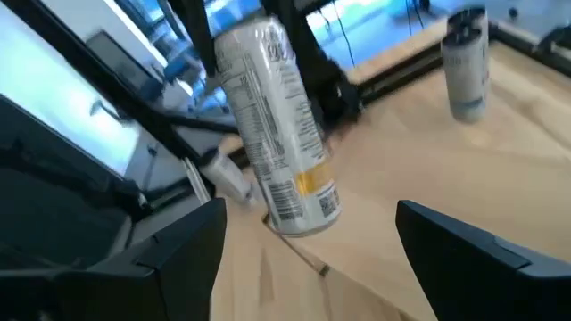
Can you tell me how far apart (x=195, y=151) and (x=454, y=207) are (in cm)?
57.4

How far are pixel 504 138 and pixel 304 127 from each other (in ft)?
1.414

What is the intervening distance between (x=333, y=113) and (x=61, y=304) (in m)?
0.642

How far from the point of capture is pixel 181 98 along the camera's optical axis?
122.04 inches

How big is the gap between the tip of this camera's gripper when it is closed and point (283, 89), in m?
0.109

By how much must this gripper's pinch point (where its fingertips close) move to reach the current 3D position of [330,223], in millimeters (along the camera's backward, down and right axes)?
(-98, 27, 18)

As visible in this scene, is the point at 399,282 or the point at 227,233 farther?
the point at 227,233

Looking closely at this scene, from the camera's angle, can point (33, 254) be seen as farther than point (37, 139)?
No

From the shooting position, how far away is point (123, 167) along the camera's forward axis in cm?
311.4

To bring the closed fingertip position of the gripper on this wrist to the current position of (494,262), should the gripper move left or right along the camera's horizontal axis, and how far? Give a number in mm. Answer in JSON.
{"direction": "right", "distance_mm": 34}

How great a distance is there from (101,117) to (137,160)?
0.666m

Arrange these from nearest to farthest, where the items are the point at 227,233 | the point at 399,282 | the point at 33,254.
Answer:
1. the point at 399,282
2. the point at 227,233
3. the point at 33,254

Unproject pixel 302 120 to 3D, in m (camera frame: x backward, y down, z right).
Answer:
(-0.198, -0.027, 0.007)

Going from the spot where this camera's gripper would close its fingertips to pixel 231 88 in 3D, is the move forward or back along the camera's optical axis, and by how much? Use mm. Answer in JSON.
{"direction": "forward", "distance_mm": 95}

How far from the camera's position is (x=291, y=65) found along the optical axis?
19.9 centimetres

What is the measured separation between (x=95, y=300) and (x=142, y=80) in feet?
11.325

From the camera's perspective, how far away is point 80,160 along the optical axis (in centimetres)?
243.3

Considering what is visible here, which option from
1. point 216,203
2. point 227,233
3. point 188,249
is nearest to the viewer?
point 188,249

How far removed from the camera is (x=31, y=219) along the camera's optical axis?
1951 mm

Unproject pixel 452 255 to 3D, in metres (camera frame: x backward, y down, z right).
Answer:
(-0.075, 0.025, 0.042)

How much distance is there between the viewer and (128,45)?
3.047m

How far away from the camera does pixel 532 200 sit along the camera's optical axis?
264 millimetres

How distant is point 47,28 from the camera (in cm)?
47.8

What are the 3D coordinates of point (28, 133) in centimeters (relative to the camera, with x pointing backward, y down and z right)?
(-214.9, -20.1, -197.0)

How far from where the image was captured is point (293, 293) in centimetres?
47.5

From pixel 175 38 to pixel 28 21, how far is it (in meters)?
2.722

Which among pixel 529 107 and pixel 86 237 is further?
pixel 86 237
